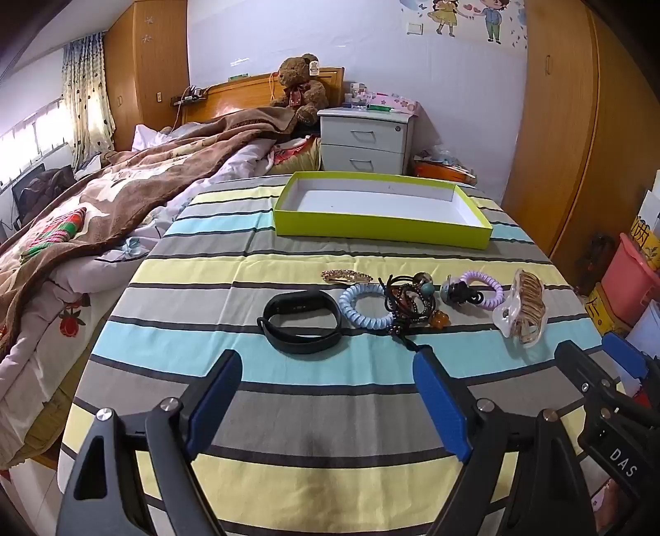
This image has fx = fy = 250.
Input: In this picture, how far from the camera is the black wristband at x=308, y=300? Answer in cm. Leave out the unit.
Output: 21.1
Input: I need the width of the black wristband at x=308, y=300. Answer in cm. Leave out the unit.
Output: 6.8
Input: Estimate the real-world distance between the brown blanket at x=118, y=196 and the lime-green box at x=317, y=203. Answer in cm. Leave out the unit.
Output: 71.2
